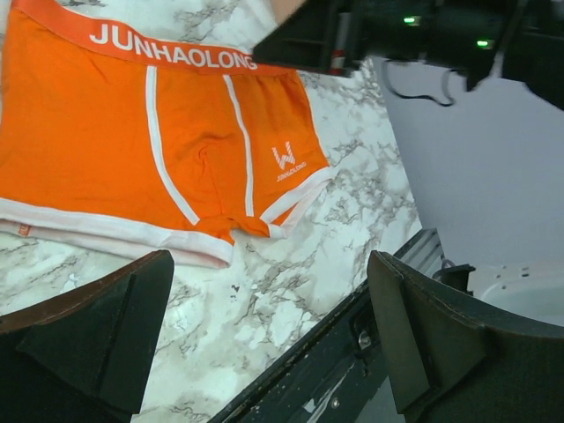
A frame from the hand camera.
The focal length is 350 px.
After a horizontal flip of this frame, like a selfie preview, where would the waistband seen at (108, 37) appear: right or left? Right.
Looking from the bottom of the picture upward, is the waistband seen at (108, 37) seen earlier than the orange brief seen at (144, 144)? No.
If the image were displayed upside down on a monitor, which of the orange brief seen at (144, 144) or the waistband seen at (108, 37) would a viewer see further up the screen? The orange brief.
